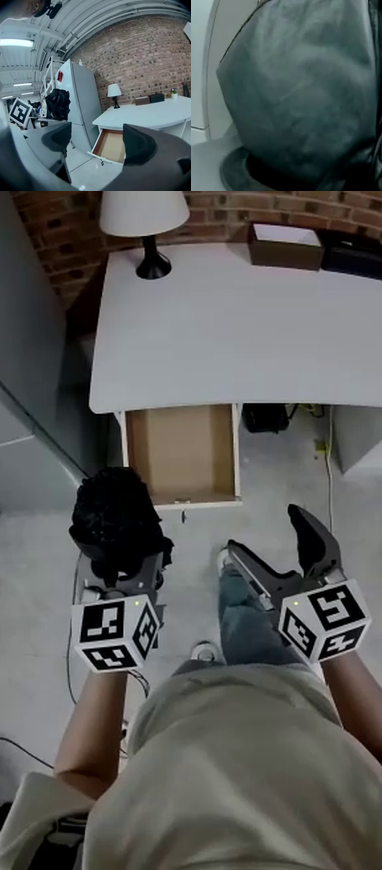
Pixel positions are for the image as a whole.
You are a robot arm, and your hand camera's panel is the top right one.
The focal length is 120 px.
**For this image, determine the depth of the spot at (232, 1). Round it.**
44 centimeters

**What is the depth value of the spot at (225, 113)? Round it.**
67 centimeters

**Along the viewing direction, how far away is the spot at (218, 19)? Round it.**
40 centimeters

